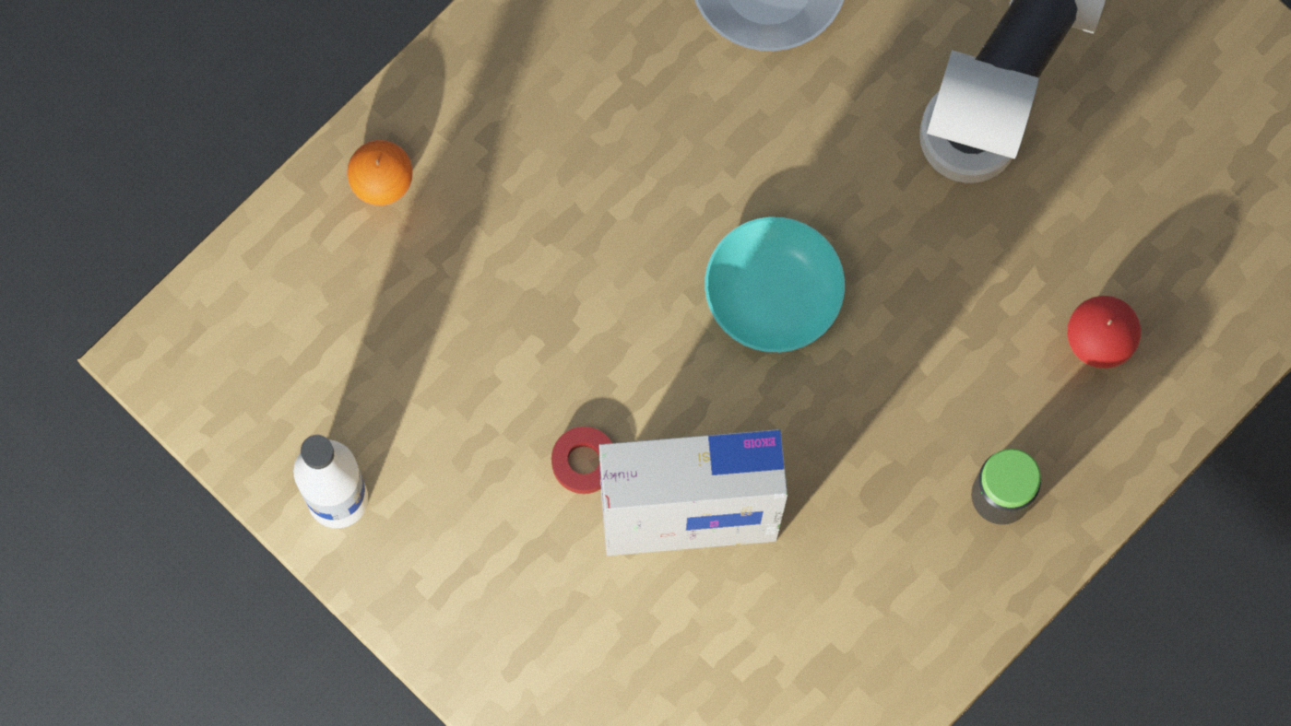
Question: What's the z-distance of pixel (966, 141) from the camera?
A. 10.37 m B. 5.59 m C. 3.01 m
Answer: C.

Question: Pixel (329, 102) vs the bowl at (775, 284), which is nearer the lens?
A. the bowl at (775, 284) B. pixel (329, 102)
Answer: A.

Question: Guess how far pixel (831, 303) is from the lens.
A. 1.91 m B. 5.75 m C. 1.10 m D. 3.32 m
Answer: D.

